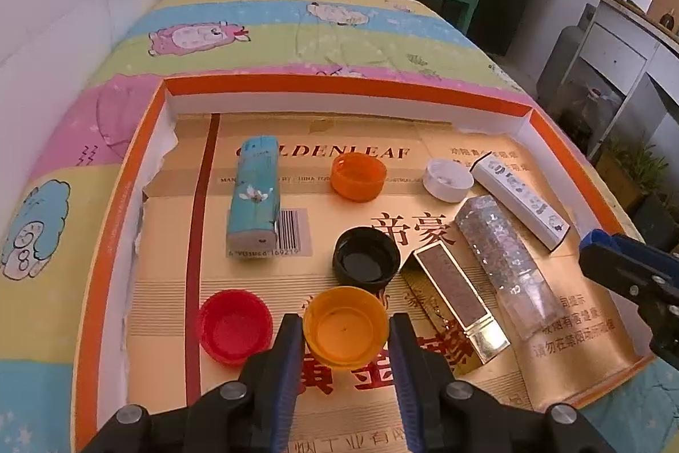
- If the orange cap seen at (346, 324) and the white lid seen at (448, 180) were packed in a box in reverse order from how the photo shows them, which side would the white lid be on, right or left?
= left
- Switching this landscape shot to portrait by rotating it 90 degrees to the left, is the white lid above or below the orange cap seen at (346, 324)?
= above
- Sorting objects by depth in ascending order, with depth measured from the camera, which comes first, the white lid or the orange cap seen at (346, 324)?
= the orange cap
- If the picture loses rows of pixels from its top, does the orange cap seen at (346, 324) outlast the white lid?
= yes
- Sorting items by how far they are from the camera, closest first, does the orange cap seen at (346, 324) come after the white lid?
= no
